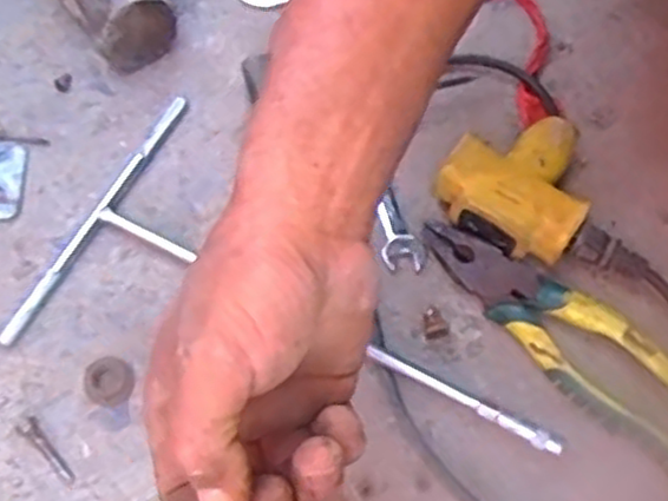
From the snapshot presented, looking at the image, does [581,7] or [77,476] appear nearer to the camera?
[77,476]

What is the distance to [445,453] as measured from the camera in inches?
17.26

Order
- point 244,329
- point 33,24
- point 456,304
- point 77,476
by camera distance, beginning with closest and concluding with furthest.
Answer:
point 244,329 → point 77,476 → point 456,304 → point 33,24

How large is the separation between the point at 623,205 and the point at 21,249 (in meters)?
0.36

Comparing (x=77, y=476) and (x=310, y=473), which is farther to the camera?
(x=77, y=476)

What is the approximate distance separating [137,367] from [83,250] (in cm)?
7.8

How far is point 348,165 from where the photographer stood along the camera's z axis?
0.31 metres

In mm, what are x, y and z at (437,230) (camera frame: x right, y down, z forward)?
(59, -12, 474)

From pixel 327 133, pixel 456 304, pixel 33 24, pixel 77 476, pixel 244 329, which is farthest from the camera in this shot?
pixel 33 24

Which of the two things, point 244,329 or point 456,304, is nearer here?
point 244,329

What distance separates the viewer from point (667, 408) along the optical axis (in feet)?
1.44

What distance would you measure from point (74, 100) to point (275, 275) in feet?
0.99

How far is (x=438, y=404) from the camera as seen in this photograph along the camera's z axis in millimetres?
452

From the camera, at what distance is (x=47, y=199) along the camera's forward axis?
1.632ft

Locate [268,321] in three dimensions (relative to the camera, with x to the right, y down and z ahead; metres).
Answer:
(-0.022, 0.024, 0.277)

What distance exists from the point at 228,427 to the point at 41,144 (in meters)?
0.30

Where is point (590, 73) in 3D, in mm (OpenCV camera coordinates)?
(170, -117, 542)

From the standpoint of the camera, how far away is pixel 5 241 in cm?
48.4

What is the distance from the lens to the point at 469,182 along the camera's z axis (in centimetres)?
46.8

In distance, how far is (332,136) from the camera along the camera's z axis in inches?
12.26

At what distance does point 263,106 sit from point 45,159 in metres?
0.24

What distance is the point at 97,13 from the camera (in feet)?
1.62

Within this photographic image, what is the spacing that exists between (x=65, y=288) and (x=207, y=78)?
0.16 m
